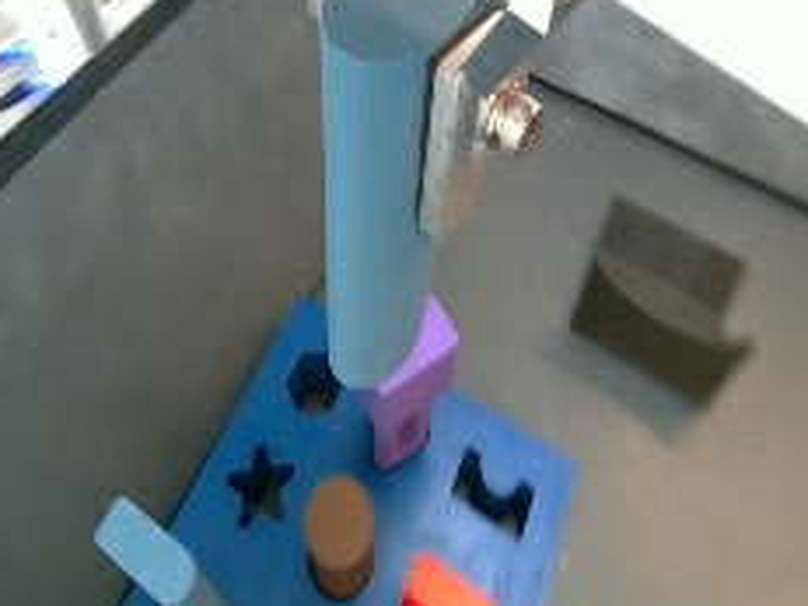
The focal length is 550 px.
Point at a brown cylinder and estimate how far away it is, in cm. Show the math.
Location: (337, 513)
Endpoints: (306, 537), (372, 537)
Size in pixels = 372 − 306 = 66 px
Actual size ≈ 3.8 cm
Distance from the camera = focal length × actual size / size in pixels = 550 × 3.8 / 66 = 31.7 cm
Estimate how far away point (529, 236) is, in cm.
54.0
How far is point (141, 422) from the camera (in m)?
0.40
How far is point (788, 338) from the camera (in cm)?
48.3
